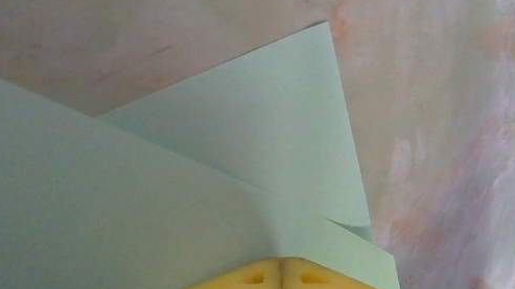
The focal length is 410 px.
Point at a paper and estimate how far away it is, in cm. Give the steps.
Pixel: (261, 118)
Edges: (236, 177), (300, 31)
Span in the image = √((300 - 236)² + (177 - 31)²) = 159 px
Physical span ≈ 3.3 cm
Distance from the camera = focal length × physical span / span in the image = 410 × 3.3 / 159 = 8.5 cm
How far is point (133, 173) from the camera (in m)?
0.064
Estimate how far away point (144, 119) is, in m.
0.064
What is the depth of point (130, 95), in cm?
6.1
